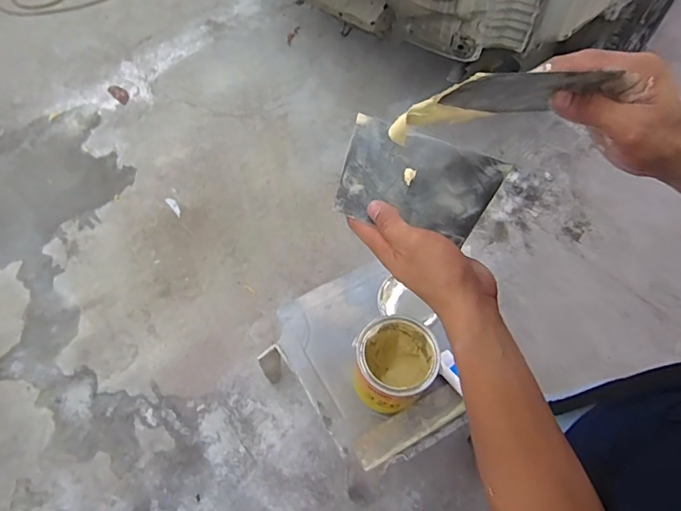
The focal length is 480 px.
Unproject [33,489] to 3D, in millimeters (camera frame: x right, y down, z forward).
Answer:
(-880, 671, 1368)

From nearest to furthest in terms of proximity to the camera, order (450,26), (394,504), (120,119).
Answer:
1. (394,504)
2. (450,26)
3. (120,119)

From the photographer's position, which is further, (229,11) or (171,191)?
(229,11)

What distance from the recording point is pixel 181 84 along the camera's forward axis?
87.65 inches

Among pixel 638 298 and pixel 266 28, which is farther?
pixel 266 28

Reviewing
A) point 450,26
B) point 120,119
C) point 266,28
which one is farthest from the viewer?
point 266,28

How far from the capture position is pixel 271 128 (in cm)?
206.6

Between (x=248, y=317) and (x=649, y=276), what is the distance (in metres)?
1.40

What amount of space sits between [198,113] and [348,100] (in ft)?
2.21

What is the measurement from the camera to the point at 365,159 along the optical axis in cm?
43.5

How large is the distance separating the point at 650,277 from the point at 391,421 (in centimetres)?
121.2

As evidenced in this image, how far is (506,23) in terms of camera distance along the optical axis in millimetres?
1406

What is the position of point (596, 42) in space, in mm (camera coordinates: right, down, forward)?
(866, -722, 1617)

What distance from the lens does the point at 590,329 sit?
158.1 centimetres

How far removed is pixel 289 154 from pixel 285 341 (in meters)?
1.09

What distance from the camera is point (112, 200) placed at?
189.6 centimetres

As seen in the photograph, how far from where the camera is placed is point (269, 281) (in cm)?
168.5

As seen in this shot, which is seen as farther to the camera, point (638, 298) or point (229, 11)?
point (229, 11)

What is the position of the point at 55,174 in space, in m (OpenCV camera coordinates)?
(-1.170, -0.331, 1.956)

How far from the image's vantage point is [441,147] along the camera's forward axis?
42.7 cm

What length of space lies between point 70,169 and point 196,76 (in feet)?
2.31

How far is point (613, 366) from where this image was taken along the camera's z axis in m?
1.51

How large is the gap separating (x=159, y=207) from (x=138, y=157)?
0.32 meters
